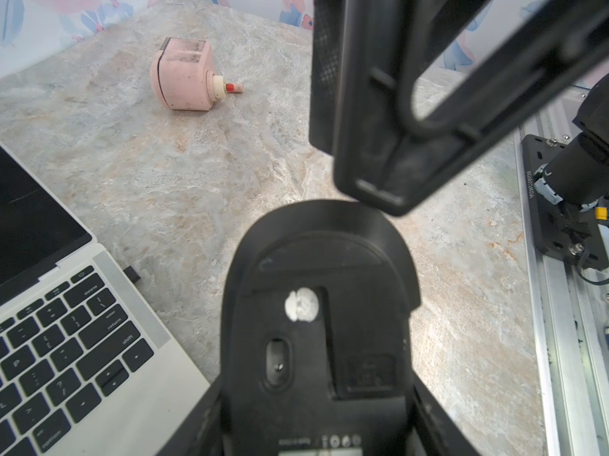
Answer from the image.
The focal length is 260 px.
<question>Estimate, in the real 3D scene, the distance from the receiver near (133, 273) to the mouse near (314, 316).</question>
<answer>About 22.2 cm</answer>
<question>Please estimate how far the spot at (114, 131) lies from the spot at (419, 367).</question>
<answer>About 42.6 cm</answer>
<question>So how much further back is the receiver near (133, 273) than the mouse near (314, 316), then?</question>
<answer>About 16.0 cm</answer>
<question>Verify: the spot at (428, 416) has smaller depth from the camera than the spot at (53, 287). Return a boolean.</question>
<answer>True</answer>
